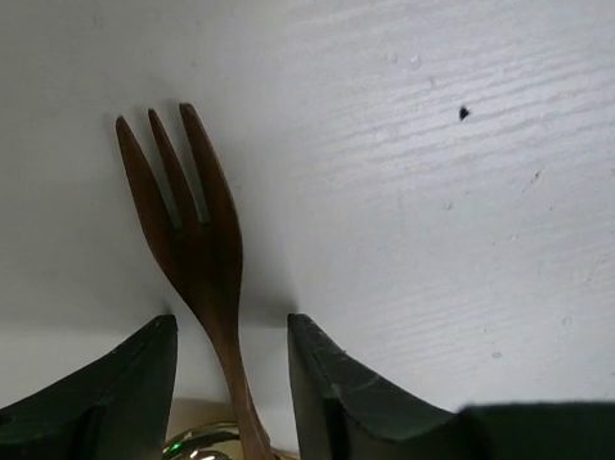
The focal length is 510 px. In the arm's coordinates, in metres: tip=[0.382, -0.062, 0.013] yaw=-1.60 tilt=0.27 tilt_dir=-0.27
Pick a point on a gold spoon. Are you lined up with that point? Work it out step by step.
Gold spoon: pixel (206, 455)
Going straight down, the gripper lands at: (228, 324)
Offset right in the picture ≈ -0.010 m
Offset up in the picture ≈ -0.050 m
Picture right, in the arm's axes = (cos(yaw), sin(yaw)) = (cos(-1.60), sin(-1.60)) = (-0.029, -1.000)
Picture up, in the arm's axes = (-sin(yaw), cos(yaw)) = (1.000, -0.029)
Move = offset right * picture right + offset up * picture up = -0.010 * (-0.029, -1.000) + (-0.050) * (1.000, -0.029) = (-0.050, 0.011) m
Goal = tip + move = (0.382, -0.062) + (-0.050, 0.011) = (0.332, -0.051) m
Distance to move = sqrt((-0.050)^2 + 0.011^2) = 0.051 m
Lined up (within 0.02 m)? 0.051 >= 0.02, so no
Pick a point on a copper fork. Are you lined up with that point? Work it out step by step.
Copper fork: pixel (197, 255)
Going straight down, the gripper lands at: (228, 324)
Offset right in the picture ≈ -0.008 m
Offset up in the picture ≈ 0.030 m
Picture right, in the arm's axes = (cos(yaw), sin(yaw)) = (cos(-1.60), sin(-1.60)) = (-0.029, -1.000)
Picture up, in the arm's axes = (-sin(yaw), cos(yaw)) = (1.000, -0.029)
Move = offset right * picture right + offset up * picture up = -0.008 * (-0.029, -1.000) + 0.030 * (1.000, -0.029) = (0.030, 0.007) m
Goal = tip + move = (0.382, -0.062) + (0.030, 0.007) = (0.412, -0.055) m
Distance to move = sqrt(0.030^2 + 0.007^2) = 0.031 m
Lined up (within 0.02 m)? 0.031 >= 0.02, so no
